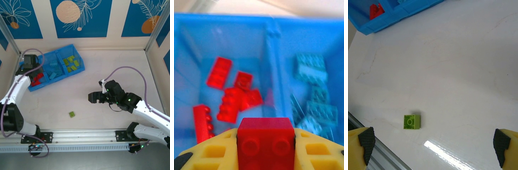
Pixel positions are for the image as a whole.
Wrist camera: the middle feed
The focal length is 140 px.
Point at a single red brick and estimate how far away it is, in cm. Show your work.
Position in the image: (266, 136)
Opposite edges: (237, 143), (294, 143)
Span in the image = 294 - 237 = 57 px
Actual span ≈ 3.0 cm
Depth = focal length · actual span / span in the image = 140 · 3.0 / 57 = 7.4 cm
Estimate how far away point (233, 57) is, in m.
0.30
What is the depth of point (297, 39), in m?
0.27
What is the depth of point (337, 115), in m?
0.27
